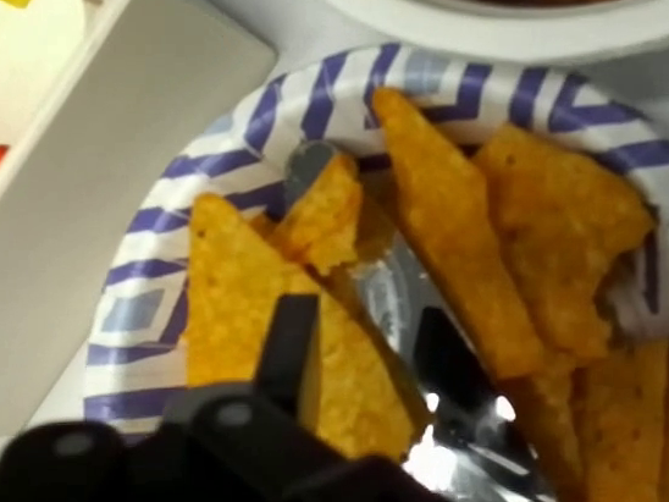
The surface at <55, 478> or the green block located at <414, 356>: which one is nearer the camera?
not visible
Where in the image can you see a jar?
not in the image
Point to any yellow-brown chips, then give the depth in inches.
<557, 221>, 6.6 in
